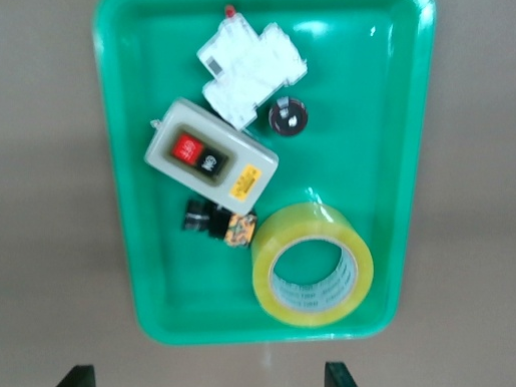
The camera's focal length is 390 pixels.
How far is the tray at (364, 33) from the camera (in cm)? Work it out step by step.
Actual span ≈ 26.2 cm
Edge pixels: (113, 161), (417, 161)
Span in pixels = 417 − 113 = 304 px
Depth = focal length × actual span / span in pixels = 390 × 26.2 / 304 = 33.6 cm
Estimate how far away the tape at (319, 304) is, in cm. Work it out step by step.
Actual span ≈ 11.8 cm
Edge pixels: (310, 202), (315, 326)
Span in pixels = √((315 − 310)² + (326 − 202)²) = 124 px
Depth = focal length × actual span / span in pixels = 390 × 11.8 / 124 = 37.1 cm
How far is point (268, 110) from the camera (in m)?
0.336
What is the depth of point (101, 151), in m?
0.356
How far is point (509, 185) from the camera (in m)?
0.372
